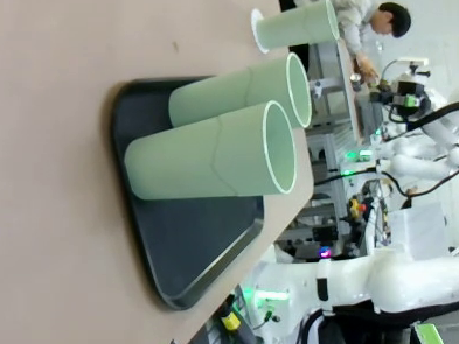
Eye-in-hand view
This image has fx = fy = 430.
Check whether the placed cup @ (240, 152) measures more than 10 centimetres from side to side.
no
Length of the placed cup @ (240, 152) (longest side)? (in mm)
171 millimetres
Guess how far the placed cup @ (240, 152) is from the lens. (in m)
0.357 metres
